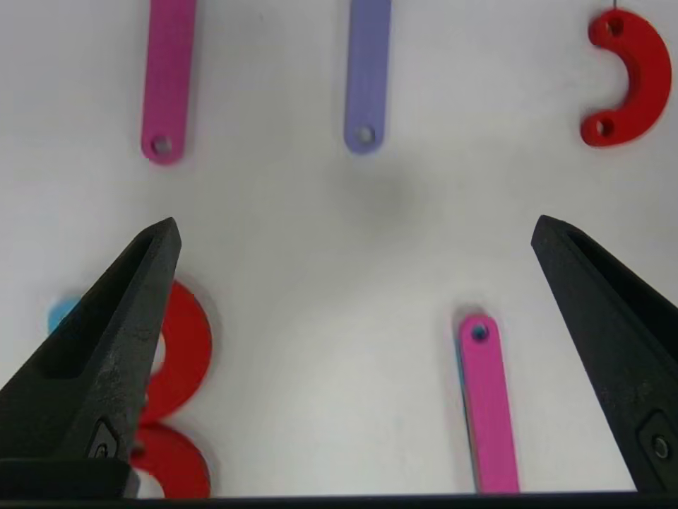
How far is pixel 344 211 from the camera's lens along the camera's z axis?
0.222 metres

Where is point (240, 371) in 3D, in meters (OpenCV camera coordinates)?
(-0.047, 0.056, 0.218)

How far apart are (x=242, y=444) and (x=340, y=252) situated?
0.104 meters

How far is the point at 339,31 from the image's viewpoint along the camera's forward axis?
0.711 feet

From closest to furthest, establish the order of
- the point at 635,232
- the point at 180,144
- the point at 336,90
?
the point at 180,144, the point at 336,90, the point at 635,232

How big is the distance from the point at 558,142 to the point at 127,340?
230 mm

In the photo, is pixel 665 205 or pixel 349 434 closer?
pixel 349 434

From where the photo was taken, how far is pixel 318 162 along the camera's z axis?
0.219 metres

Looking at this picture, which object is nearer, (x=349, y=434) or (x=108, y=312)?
(x=108, y=312)

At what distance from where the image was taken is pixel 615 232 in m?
0.247

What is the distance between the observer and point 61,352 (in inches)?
3.04

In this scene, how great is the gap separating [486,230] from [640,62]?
11.7 centimetres

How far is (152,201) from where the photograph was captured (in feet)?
0.678

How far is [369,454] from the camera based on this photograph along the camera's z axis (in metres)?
0.231

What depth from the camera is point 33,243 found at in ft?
0.653

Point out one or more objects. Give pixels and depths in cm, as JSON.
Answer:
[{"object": "short pink bar", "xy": [166, 85], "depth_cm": 19.5}]

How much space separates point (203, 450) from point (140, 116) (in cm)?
15.9

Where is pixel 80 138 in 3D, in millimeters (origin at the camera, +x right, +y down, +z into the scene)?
(-116, -52, 200)
